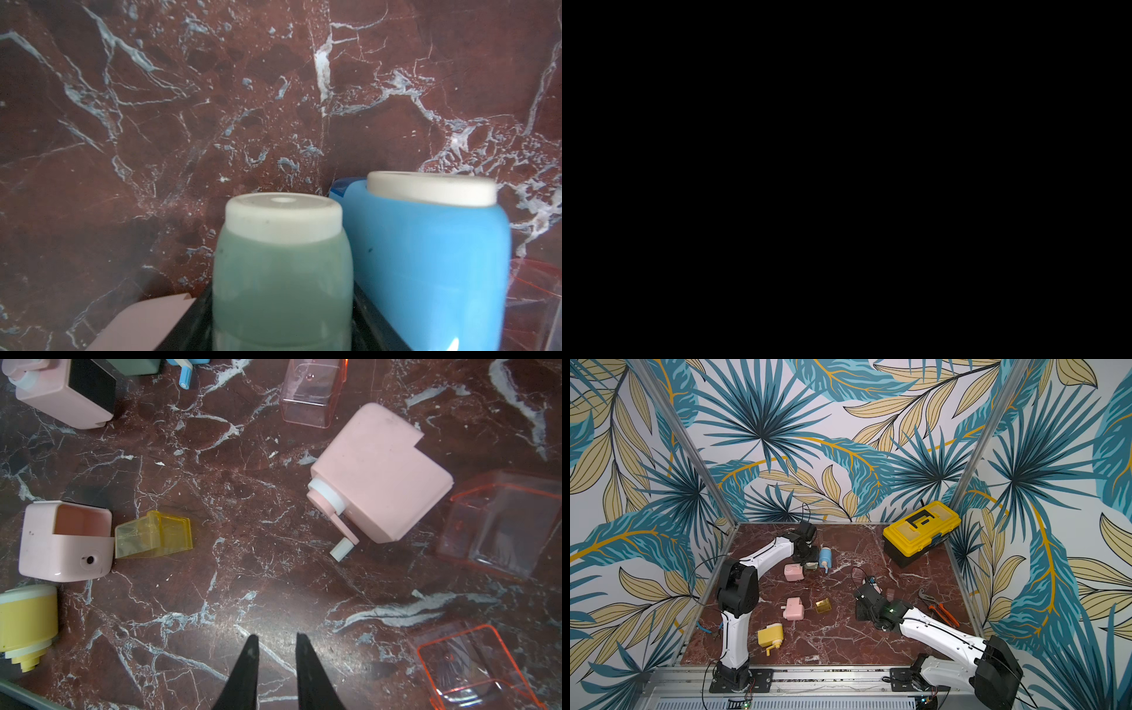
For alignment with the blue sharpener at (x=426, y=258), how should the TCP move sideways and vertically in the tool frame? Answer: 0.054 metres to the right; 0.029 metres up
